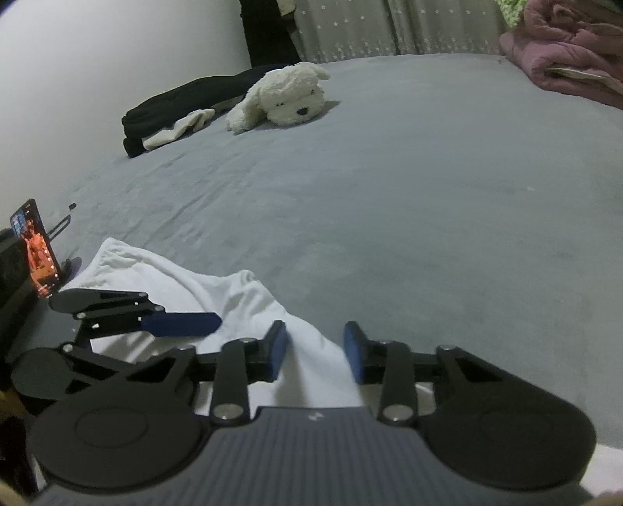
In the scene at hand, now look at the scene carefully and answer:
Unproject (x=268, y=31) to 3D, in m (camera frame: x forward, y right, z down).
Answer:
(1.905, -0.383, -1.932)

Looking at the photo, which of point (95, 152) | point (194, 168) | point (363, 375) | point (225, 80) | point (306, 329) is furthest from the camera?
point (95, 152)

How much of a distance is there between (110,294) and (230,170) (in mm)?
289

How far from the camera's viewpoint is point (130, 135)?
0.796 metres

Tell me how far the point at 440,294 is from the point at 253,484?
0.554 feet

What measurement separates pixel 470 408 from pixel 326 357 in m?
0.098

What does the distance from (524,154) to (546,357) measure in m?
0.262

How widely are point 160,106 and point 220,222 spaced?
79.3 cm

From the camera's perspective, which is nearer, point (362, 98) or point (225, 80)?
point (362, 98)

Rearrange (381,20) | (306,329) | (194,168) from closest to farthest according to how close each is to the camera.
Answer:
1. (306,329)
2. (194,168)
3. (381,20)

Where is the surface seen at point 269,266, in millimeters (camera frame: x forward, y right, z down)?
(241, -36, 6)

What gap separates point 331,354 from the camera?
0.144m

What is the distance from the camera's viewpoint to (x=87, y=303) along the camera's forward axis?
171 mm

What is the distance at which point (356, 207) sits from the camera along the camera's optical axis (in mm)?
270

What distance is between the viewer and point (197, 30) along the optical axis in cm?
158.3

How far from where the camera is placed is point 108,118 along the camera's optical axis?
1293 millimetres

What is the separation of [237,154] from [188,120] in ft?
1.483

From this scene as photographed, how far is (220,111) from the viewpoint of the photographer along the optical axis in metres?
0.901

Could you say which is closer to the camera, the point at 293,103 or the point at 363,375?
the point at 363,375

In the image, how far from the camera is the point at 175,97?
0.806 metres

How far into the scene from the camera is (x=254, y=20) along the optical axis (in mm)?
1812

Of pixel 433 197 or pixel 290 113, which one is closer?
pixel 433 197

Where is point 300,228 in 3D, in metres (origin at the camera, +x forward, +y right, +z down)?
(0.268, -0.012, -0.028)
